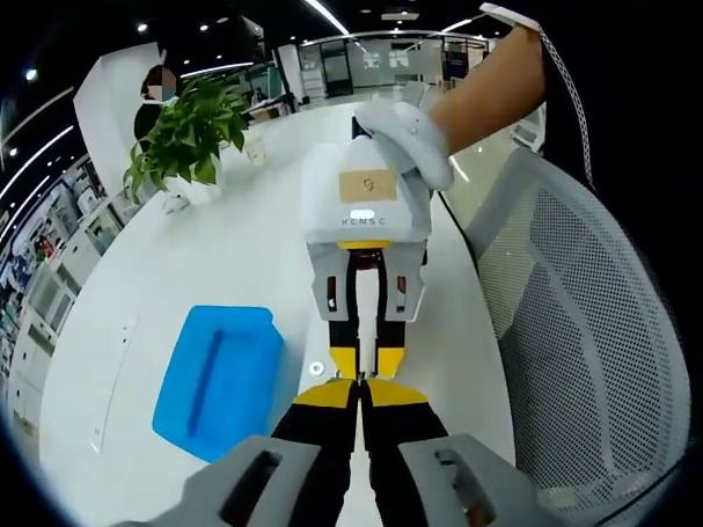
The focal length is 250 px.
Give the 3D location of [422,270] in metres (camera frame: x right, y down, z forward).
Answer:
(0.092, 0.009, 0.310)

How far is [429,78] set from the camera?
430.6 cm

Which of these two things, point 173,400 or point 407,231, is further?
point 173,400

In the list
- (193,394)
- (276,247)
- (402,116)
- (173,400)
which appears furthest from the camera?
(276,247)

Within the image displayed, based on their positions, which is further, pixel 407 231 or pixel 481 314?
pixel 481 314

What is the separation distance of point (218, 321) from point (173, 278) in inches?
8.87

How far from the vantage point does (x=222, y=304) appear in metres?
0.323

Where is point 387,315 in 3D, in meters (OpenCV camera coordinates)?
(0.026, 0.038, 0.176)

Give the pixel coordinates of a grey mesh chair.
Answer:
(586, 337)

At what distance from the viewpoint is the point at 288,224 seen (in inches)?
17.09

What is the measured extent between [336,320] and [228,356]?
0.173 metres

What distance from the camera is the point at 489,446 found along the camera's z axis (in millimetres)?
149

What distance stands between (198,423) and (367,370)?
0.689ft

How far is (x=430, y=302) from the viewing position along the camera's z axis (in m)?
0.274

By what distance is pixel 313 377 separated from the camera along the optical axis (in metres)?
0.232

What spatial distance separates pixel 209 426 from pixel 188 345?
0.099 metres

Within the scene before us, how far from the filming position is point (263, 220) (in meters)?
0.460

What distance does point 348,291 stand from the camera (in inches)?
7.15
